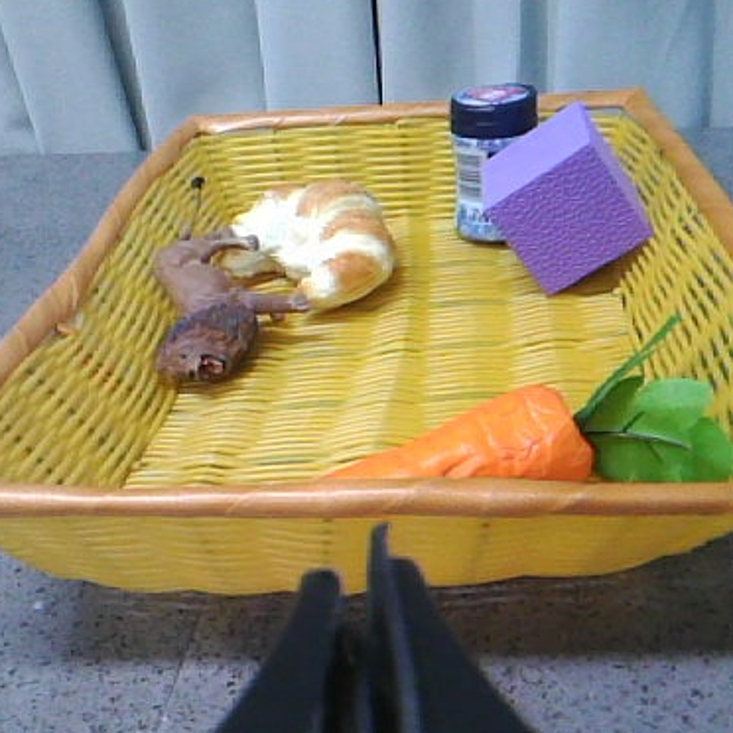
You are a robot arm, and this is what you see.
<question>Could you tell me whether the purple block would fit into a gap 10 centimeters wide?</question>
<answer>yes</answer>
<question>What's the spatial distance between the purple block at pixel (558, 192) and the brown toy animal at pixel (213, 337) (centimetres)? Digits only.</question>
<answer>17.6</answer>
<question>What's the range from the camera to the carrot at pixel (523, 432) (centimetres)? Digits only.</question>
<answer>32.6</answer>
